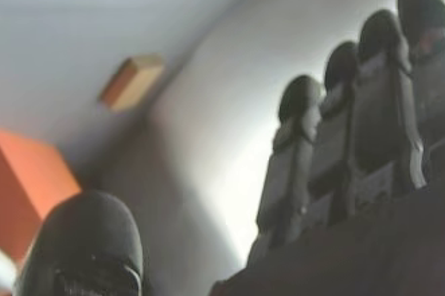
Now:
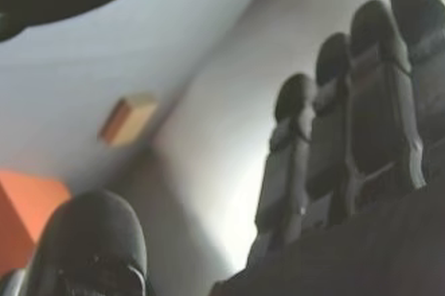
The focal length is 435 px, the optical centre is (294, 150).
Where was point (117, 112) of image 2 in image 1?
[121, 73]
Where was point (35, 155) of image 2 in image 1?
[34, 114]
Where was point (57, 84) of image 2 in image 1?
[68, 33]
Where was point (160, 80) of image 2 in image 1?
[169, 40]
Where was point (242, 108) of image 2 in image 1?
[251, 75]
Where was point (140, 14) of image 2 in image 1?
out of view
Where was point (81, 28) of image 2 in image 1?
out of view
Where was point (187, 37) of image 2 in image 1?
out of view
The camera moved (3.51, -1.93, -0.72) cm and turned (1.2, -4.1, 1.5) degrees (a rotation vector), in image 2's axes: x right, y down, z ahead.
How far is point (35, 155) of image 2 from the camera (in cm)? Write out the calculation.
Same point in image 1: (34, 114)
Lens distortion: small
Without the rotation = (34, 114) rotated by (-1.2, 4.1, -1.5) degrees = (74, 131)
Disparity in x = 74 − 35 = 39 px
Pixels from centre = 74 − 294 = -220 px
Depth = (focal length × move right − pixels from centre × move ahead) / disparity = (435 × 3.51 − (-220) × (-0.72)) / 39 = (1526.85 − 158.4) / 39 = 1368.45 / 39 = 35.1 cm
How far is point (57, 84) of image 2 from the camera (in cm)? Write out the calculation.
Same point in image 1: (68, 33)
Lens distortion: small
Without the rotation = (68, 33) rotated by (-1.2, 4.1, -1.5) degrees = (104, 52)
Disparity in x = 104 − 57 = 47 px
Pixels from centre = 104 − 294 = -190 px
Depth = (focal length × move right − pixels from centre × move ahead) / disparity = (435 × 3.51 − (-190) × (-0.72)) / 47 = (1526.85 − 136.8) / 47 = 1390.05 / 47 = 29.6 cm
